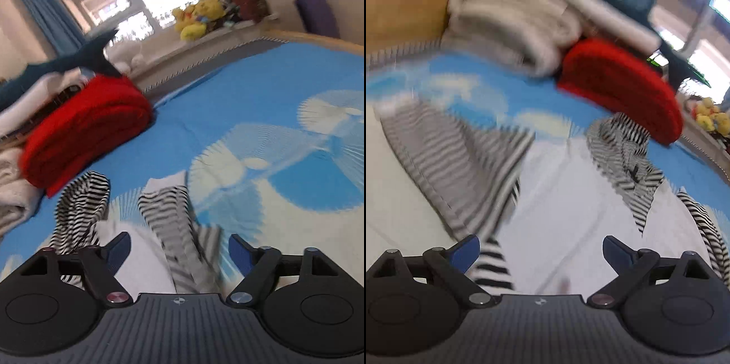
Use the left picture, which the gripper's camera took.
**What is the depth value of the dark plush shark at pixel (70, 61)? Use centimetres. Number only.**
69.6

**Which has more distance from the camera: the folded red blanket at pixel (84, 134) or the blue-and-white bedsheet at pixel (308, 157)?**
folded red blanket

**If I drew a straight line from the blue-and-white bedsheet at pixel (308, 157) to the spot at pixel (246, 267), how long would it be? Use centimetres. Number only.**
32.5

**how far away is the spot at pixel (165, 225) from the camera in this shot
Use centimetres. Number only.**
36.4

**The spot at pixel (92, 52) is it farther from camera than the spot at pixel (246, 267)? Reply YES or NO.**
YES

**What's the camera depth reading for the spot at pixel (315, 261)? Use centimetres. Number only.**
7.5

